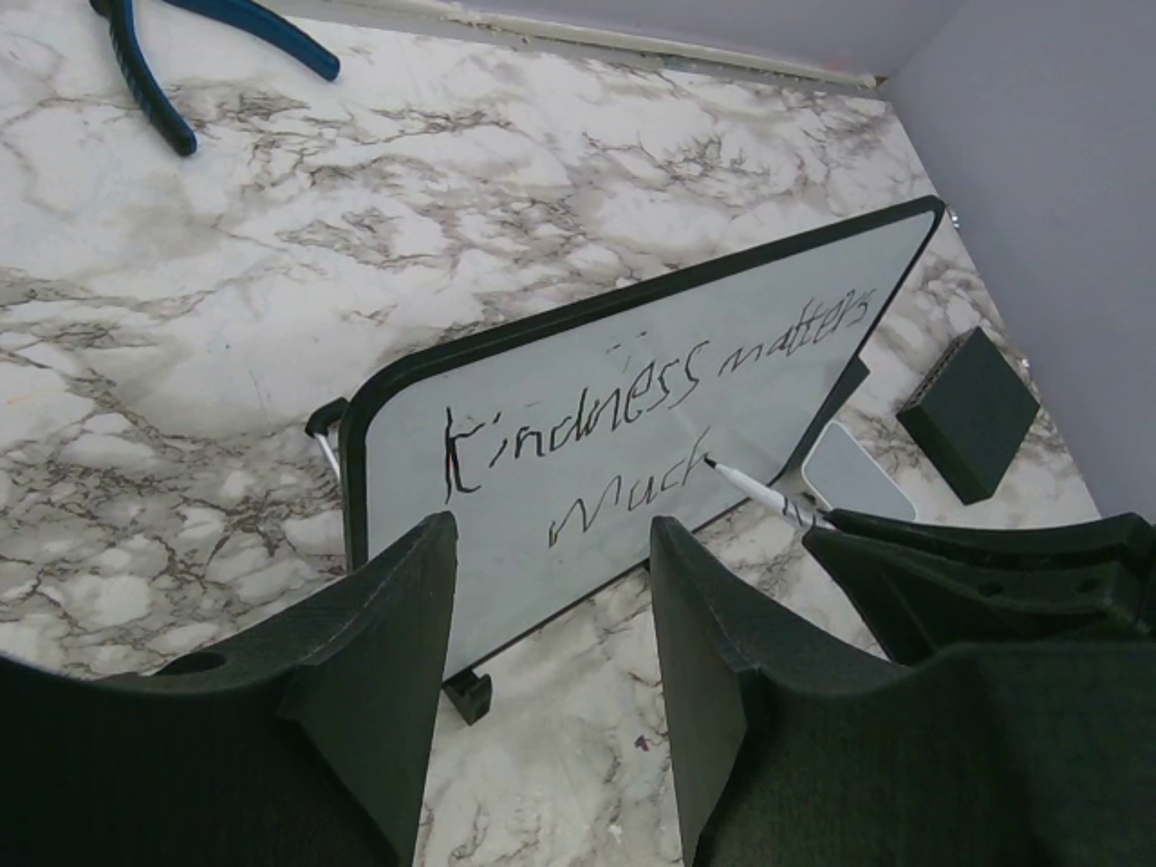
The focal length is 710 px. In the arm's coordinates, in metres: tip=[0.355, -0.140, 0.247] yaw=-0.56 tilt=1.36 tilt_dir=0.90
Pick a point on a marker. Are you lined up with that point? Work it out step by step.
Marker: at (764, 495)
Where the gripper would land if lowered vertically: (348, 672)
Error right in the image ≈ 0.162 m
Error up in the image ≈ 0.077 m
Image right, in the arm's axes = (cos(yaw), sin(yaw)) = (cos(-0.56), sin(-0.56)) = (0.847, -0.531)
Image up, in the arm's axes = (-sin(yaw), cos(yaw)) = (0.531, 0.847)
Move = error right × image right + error up × image up = 0.162 × (0.847, -0.531) + 0.077 × (0.531, 0.847) = (0.178, -0.021) m
New position = tip + move = (0.355, -0.140) + (0.178, -0.021) = (0.533, -0.161) m
Distance to move = √(0.178² + (-0.021)²) = 0.179 m
Lined up (within 0.02 m)? 0.179 ≥ 0.02, so no
